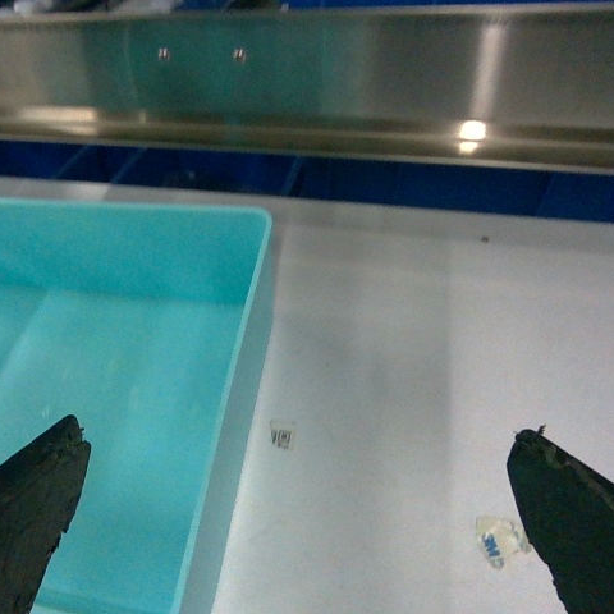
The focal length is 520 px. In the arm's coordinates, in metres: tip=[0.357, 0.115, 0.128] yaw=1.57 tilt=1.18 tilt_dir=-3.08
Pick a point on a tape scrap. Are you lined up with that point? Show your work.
Tape scrap: at (496, 544)
Spot straight below the gripper: (328, 613)
Gap right in the picture ≈ 0.100 m
Gap up in the picture ≈ 0.035 m
Picture right, in the arm's axes = (cos(yaw), sin(yaw)) = (cos(1.57), sin(1.57)) = (0.001, 1.000)
Picture up, in the arm's axes = (-sin(yaw), cos(yaw)) = (-1.000, 0.001)
Move = gap right × picture right + gap up × picture up = 0.100 × (0.001, 1.000) + 0.035 × (-1.000, 0.001) = (-0.035, 0.100) m
New position = tip + move = (0.357, 0.115) + (-0.035, 0.100) = (0.322, 0.215) m
Length of the move = √((-0.035)² + 0.100²) = 0.106 m
Lined up (within 0.02 m)? 0.106 ≥ 0.02, so no
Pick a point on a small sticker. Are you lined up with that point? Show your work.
Small sticker: at (282, 436)
Spot straight below the gripper: (328, 613)
Gap right in the picture ≈ -0.023 m
Gap up in the picture ≈ 0.104 m
Picture right, in the arm's axes = (cos(yaw), sin(yaw)) = (cos(1.57), sin(1.57)) = (0.001, 1.000)
Picture up, in the arm's axes = (-sin(yaw), cos(yaw)) = (-1.000, 0.001)
Move = gap right × picture right + gap up × picture up = -0.023 × (0.001, 1.000) + 0.104 × (-1.000, 0.001) = (-0.104, -0.023) m
New position = tip + move = (0.357, 0.115) + (-0.104, -0.023) = (0.253, 0.092) m
Length of the move = √((-0.104)² + (-0.023)²) = 0.107 m
Lined up (within 0.02 m)? 0.107 ≥ 0.02, so no
